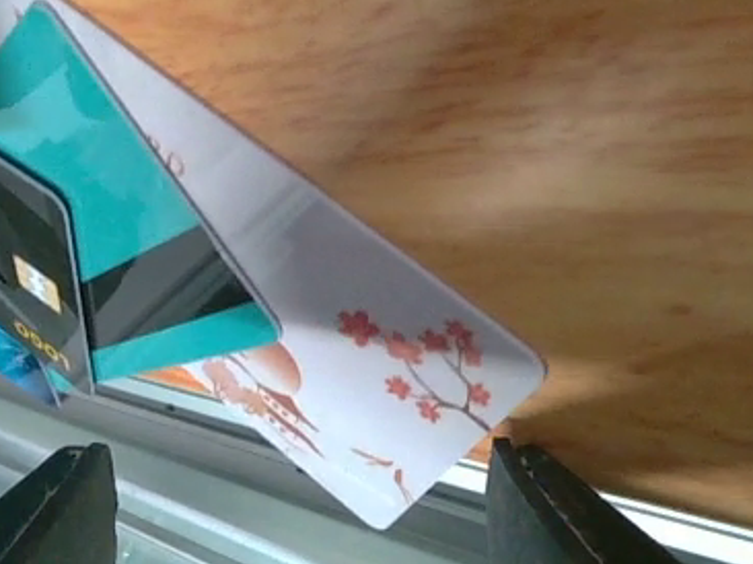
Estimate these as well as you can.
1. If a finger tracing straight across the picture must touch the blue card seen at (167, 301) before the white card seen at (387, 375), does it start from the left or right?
left
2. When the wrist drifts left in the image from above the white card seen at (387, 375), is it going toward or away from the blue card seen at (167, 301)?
toward
